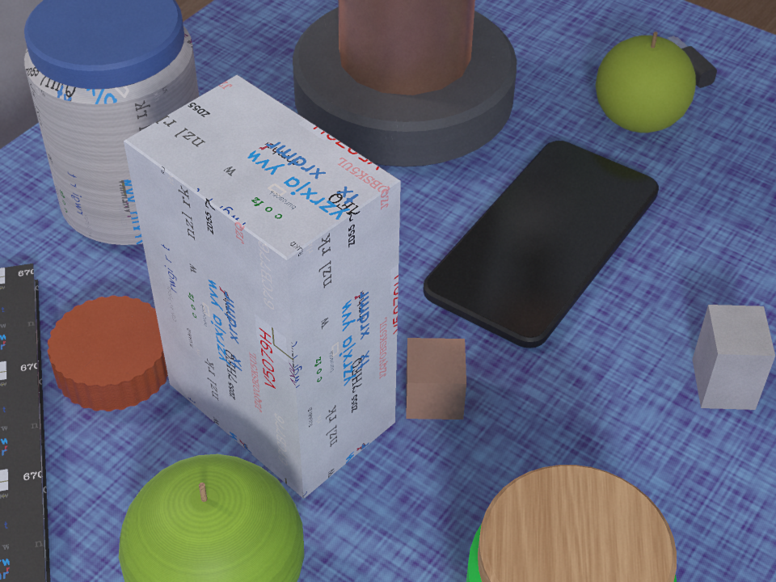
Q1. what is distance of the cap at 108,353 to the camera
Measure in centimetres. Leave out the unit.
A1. 62.9

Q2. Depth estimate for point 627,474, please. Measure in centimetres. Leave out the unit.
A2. 60.6

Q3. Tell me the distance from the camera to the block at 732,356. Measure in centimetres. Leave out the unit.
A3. 60.4

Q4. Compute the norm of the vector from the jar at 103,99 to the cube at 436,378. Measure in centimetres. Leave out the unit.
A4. 21.8

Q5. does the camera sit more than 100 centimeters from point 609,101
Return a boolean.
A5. False

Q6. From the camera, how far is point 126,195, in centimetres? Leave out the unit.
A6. 67.4

